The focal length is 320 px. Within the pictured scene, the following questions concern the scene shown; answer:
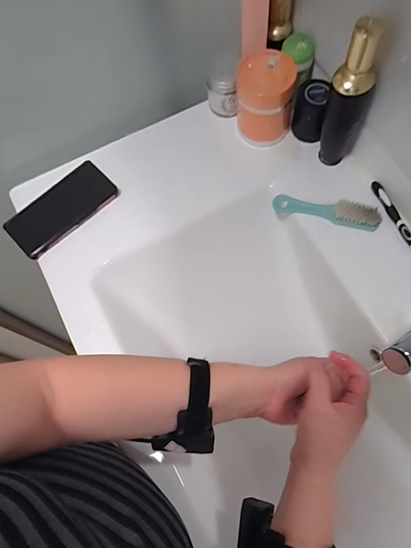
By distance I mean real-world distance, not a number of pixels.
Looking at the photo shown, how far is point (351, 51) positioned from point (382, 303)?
0.31 meters

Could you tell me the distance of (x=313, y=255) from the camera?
1.698 feet

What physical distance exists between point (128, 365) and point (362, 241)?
0.38 metres

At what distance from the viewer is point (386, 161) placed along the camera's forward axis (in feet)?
1.65

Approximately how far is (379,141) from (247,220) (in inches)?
8.59

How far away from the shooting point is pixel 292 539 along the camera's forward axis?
0.23 metres

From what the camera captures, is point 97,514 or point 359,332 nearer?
point 97,514

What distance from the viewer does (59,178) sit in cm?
59.1

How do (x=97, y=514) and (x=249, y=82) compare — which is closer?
(x=97, y=514)

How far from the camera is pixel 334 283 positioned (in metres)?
0.51

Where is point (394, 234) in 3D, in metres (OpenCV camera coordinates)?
(0.276, -0.049, 0.464)

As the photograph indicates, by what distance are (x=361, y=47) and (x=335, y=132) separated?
0.11 m

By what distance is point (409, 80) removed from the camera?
45.4 centimetres

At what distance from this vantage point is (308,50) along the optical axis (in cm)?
54.9

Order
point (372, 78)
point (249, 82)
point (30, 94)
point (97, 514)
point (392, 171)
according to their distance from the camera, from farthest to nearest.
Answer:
point (30, 94), point (249, 82), point (392, 171), point (372, 78), point (97, 514)

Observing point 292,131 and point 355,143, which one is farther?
point 292,131

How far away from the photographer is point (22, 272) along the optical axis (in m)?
0.69

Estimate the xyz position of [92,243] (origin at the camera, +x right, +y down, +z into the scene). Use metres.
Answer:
(-0.194, -0.037, 0.625)

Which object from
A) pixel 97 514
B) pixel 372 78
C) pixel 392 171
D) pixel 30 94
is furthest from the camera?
pixel 30 94

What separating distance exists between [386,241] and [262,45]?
1.091 ft

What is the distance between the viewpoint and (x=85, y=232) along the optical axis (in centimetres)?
61.6

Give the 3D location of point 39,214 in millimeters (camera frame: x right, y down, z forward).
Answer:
(-256, -76, 580)

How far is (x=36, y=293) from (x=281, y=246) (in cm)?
52.1
